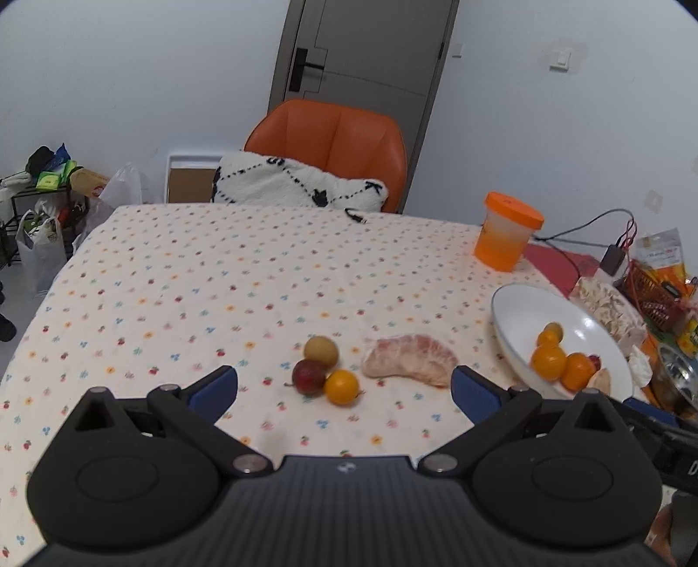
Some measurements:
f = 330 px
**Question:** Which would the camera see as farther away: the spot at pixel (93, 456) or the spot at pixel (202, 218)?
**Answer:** The spot at pixel (202, 218)

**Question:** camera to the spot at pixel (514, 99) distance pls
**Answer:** Around 1.01 m

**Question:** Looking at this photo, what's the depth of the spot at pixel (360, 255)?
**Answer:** Around 0.41 m

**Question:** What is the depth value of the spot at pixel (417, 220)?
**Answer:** Around 0.57 m

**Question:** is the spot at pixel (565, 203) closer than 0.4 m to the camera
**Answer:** No

